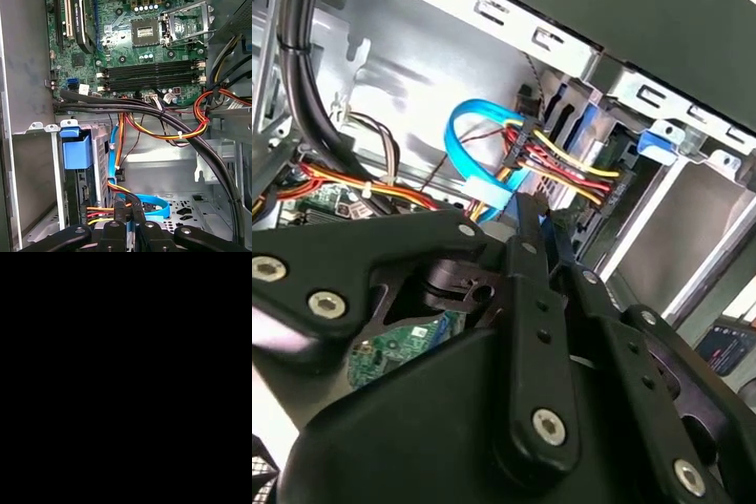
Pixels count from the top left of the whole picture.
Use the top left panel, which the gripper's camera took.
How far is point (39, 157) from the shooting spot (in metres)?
0.29

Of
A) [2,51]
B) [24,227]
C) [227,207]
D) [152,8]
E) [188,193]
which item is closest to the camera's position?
[2,51]

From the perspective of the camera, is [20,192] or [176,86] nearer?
[20,192]

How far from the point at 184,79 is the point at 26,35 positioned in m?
0.24

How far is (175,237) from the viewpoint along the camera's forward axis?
0.349 feet

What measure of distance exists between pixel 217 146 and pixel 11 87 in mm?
271

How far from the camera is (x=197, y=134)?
244 millimetres

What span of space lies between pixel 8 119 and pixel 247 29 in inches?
12.46

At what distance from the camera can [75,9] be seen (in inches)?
10.50

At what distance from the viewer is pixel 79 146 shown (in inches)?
7.76

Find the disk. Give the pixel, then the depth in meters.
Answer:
(77, 157), 0.197 meters

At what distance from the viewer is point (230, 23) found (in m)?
0.26

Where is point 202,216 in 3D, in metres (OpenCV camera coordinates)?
(0.098, 0.115, 0.267)

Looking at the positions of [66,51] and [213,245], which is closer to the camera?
[213,245]

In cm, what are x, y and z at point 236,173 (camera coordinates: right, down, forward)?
(12.5, 5.5, 24.0)

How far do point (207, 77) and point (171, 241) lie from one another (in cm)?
28.4

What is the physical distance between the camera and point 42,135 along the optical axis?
309 millimetres

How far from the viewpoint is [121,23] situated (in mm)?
331
